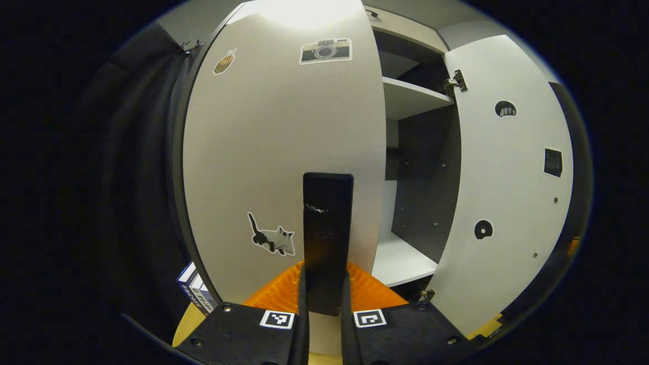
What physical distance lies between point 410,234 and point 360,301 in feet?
0.46

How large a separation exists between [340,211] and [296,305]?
0.212 feet

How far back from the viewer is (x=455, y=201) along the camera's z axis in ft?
0.41

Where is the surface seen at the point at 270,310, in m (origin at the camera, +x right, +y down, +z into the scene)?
(-0.025, 0.067, 0.060)

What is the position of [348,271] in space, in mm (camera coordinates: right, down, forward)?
(16, 68, 107)

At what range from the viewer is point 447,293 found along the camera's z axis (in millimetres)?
104

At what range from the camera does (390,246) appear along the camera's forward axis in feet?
0.63

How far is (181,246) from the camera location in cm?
24.5

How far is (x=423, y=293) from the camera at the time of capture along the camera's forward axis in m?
0.13

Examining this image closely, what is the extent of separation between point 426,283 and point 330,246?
0.449 ft

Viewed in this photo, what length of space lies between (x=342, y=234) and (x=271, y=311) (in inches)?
2.40

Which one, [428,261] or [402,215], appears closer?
[428,261]

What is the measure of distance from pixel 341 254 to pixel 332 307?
55 mm

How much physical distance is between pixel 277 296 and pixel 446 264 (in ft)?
0.47

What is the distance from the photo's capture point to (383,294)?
0.264 feet

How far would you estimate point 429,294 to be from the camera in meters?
0.13

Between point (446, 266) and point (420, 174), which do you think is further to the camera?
point (420, 174)

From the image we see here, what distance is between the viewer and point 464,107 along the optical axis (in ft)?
0.34

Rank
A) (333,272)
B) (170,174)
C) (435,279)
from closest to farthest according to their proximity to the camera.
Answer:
(333,272), (435,279), (170,174)

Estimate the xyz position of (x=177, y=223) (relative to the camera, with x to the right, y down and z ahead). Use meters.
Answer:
(-0.274, 0.086, 0.244)

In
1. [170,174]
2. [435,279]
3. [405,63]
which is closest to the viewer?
[435,279]

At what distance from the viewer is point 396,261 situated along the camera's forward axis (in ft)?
0.51

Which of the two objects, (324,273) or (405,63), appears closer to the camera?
(324,273)
